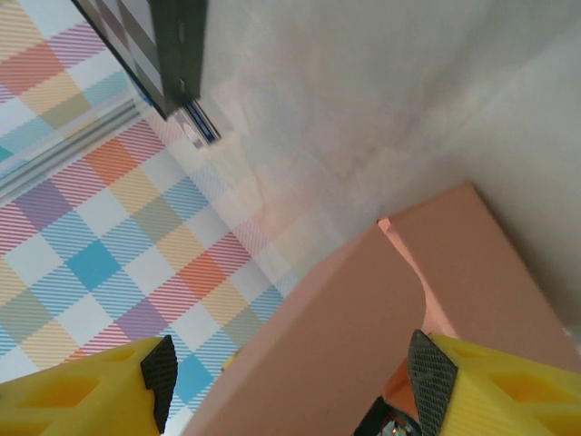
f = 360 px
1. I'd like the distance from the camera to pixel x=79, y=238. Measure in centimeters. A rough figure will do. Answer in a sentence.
The distance between the lens and pixel x=79, y=238 is 81 centimeters.
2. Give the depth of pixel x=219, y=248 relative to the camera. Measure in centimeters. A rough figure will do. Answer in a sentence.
Seen from the camera, pixel x=219, y=248 lies at a depth of 89 centimeters.
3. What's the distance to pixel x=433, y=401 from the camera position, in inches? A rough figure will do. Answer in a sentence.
The depth of pixel x=433, y=401 is 3 inches.
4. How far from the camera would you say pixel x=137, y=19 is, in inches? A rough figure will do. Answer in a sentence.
From the lens, pixel x=137, y=19 is about 8 inches away.
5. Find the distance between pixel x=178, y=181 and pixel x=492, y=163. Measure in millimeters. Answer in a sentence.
The straight-line distance between pixel x=178, y=181 and pixel x=492, y=163 is 827 millimeters.
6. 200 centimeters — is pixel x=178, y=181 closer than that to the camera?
Yep.
